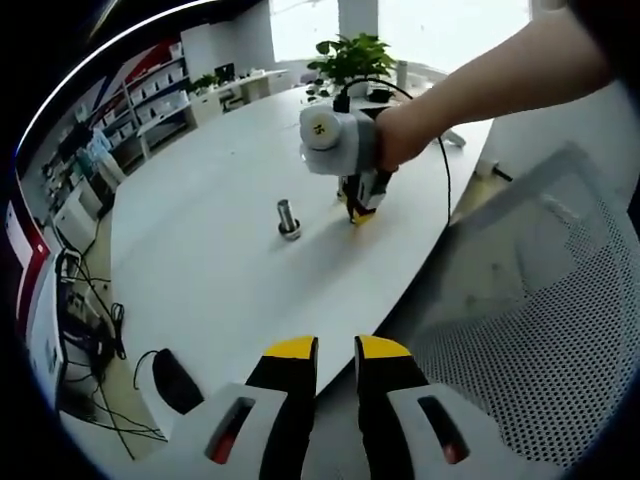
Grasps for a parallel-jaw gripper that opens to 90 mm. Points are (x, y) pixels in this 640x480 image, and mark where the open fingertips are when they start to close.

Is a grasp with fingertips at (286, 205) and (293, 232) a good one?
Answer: Yes

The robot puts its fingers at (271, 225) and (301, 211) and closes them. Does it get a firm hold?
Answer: Yes

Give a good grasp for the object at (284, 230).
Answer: [[276, 219], [298, 217]]

